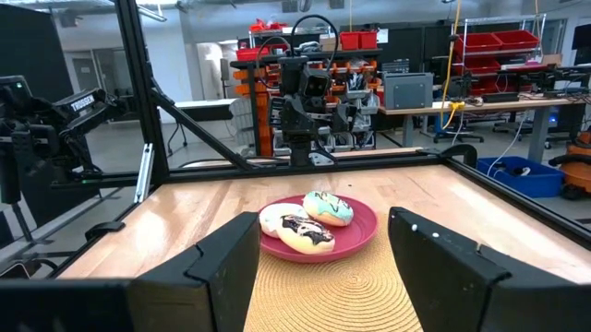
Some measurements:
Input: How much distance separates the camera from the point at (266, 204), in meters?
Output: 0.585 meters
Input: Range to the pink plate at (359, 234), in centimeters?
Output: 43.8 centimeters
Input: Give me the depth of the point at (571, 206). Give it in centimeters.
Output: 206.5 centimeters
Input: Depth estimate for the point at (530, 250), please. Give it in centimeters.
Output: 39.1 centimeters
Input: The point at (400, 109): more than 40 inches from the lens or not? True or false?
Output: true
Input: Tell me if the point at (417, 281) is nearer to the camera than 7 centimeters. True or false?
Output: false
